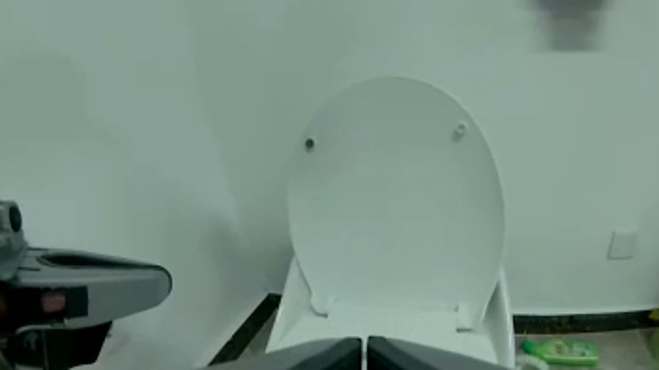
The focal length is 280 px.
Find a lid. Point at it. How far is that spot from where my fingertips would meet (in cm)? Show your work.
Where the fingertips would meet: pixel (353, 333), depth ≈ 10.7 cm
Lid: pixel (395, 208), depth ≈ 45.5 cm
Forward = object depth - fingertip depth = 45.5 - 10.7 = 34.8 cm
Right of the fingertips ≈ 4.7 cm
Down from the fingertips ≈ -4.2 cm
Distance = √(forward² + right² + down²) = √(34.8² + 4.7² + (-4.2)²) = 35.4 cm
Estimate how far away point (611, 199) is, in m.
0.611
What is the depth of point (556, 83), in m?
0.555
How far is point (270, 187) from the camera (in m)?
0.914
